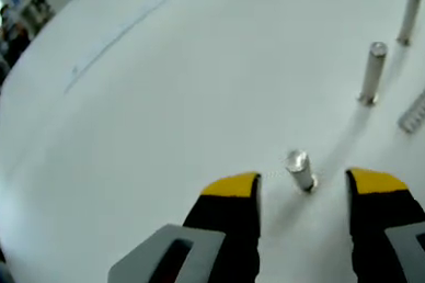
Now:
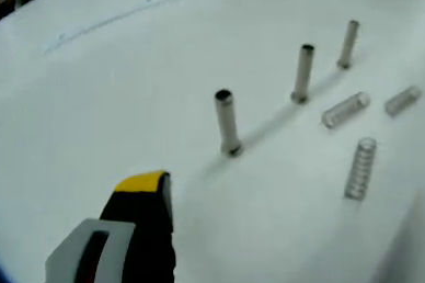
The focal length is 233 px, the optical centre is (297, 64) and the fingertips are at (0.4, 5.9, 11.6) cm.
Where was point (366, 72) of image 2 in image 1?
out of view
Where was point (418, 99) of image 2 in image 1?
out of view
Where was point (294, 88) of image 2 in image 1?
[361, 90]
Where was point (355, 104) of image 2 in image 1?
out of view
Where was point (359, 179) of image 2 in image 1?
out of view
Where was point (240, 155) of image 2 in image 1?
[317, 190]
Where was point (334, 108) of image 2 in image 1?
[410, 108]
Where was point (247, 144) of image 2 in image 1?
[323, 174]
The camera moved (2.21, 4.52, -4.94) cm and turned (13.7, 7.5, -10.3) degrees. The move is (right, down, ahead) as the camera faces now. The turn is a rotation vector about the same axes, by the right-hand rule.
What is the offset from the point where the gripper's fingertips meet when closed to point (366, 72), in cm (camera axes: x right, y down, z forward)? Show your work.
Same point in image 1: out of view, so can't triangulate
Depth by eye ≈ 27.2 cm
Right of the camera ≈ 8.3 cm
Down from the camera ≈ 1.0 cm
From the fingertips = (right, down, depth) − fingertips = (8.3, 1.0, 27.2) − (0.4, 5.9, 11.6) = (7.9, -4.9, 15.6) cm
Would the fingertips close on that exact spot? no
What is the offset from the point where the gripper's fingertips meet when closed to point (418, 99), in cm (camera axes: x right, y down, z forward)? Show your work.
Same point in image 1: out of view, so can't triangulate
Depth by eye ≈ 24.0 cm
Right of the camera ≈ 13.9 cm
Down from the camera ≈ 4.0 cm
From the fingertips = (right, down, depth) − fingertips = (13.9, 4.0, 24.0) − (0.4, 5.9, 11.6) = (13.5, -1.9, 12.4) cm
Would the fingertips close on that exact spot? no
